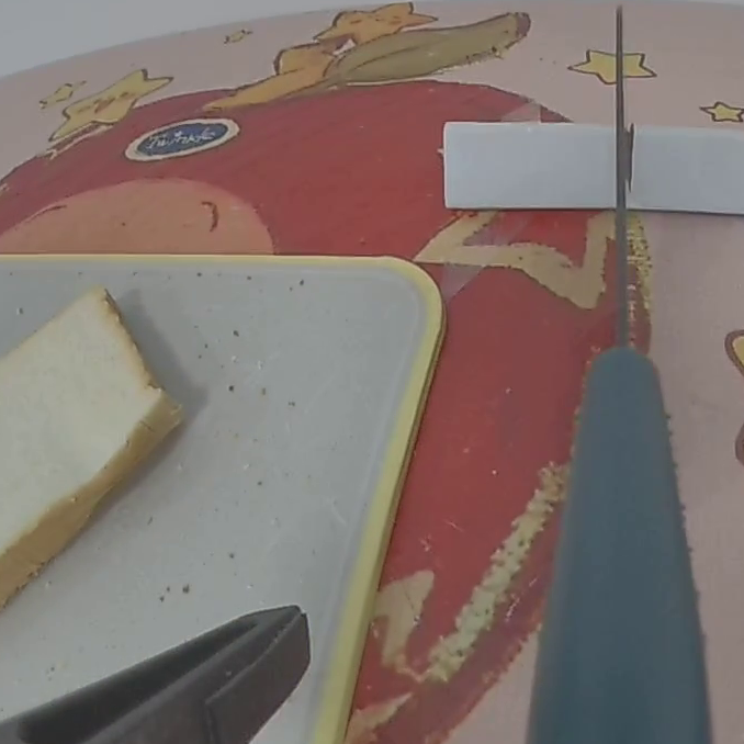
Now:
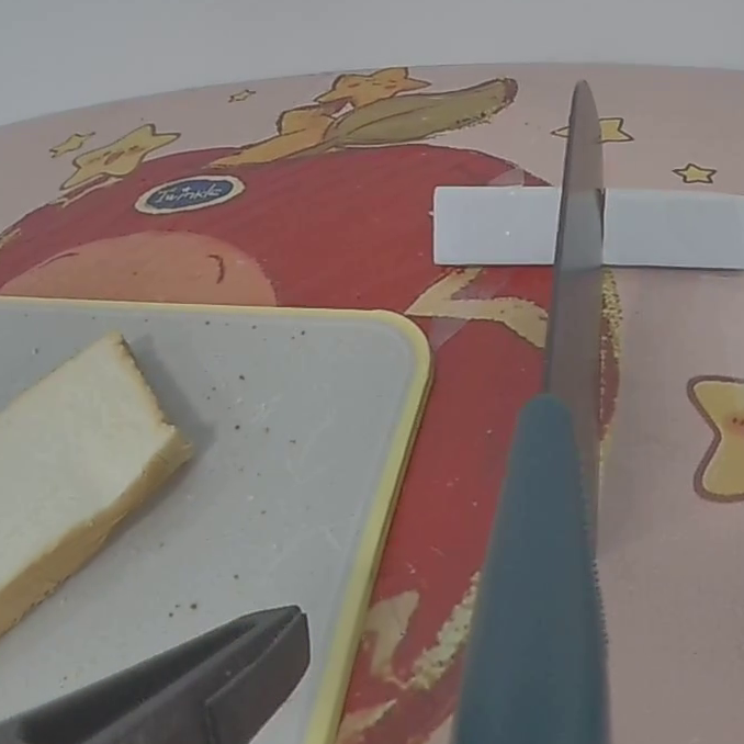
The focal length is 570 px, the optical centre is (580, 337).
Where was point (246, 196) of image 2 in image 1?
[241, 139]
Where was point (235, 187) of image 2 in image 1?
[229, 129]
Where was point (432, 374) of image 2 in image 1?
[444, 327]
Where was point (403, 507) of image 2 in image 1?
[414, 476]
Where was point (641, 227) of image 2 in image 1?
[671, 169]
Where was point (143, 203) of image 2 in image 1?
[133, 150]
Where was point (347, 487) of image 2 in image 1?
[352, 455]
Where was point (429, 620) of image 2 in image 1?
[446, 604]
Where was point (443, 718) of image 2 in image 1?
[464, 714]
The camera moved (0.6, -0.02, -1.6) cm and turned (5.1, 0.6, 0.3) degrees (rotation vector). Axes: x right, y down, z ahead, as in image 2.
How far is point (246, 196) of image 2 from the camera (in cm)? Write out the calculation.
In image 1: (241, 139)
Lens distortion: too large to triangulate
Depth by eye ≈ 25.0 cm
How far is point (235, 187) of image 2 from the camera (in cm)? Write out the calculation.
In image 1: (229, 129)
Lens distortion: too large to triangulate
Depth by eye ≈ 25.8 cm
